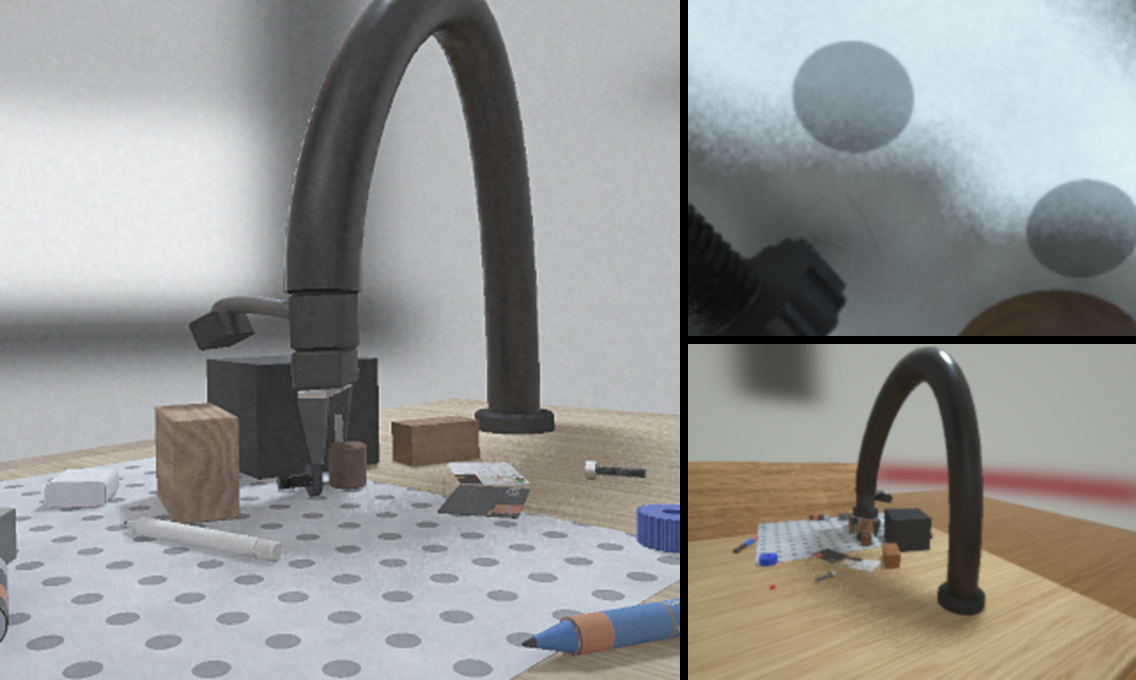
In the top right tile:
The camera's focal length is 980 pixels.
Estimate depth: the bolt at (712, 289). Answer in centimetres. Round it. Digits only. 12
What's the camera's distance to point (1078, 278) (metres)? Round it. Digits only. 0.13
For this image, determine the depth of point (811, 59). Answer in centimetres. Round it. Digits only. 12
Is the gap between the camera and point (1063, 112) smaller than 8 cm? no
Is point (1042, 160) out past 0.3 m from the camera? no
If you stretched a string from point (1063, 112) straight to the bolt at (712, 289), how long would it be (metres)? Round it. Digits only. 0.05
